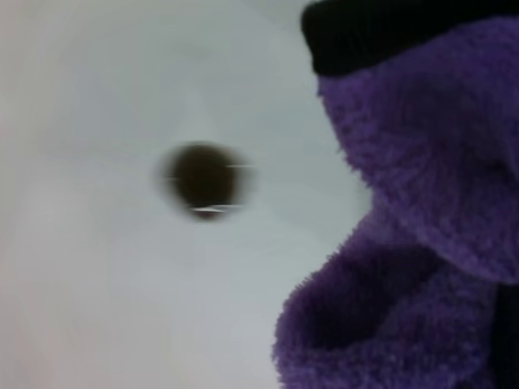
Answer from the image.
Tell me the width of the stain in the real world.
=> About 1.1 in.
So how far is the stain at (204,178) from the rag at (482,188)?
=> Approximately 5.0 in.
depth check: the rag vs the stain, which is farther
=> The more distant is the stain.
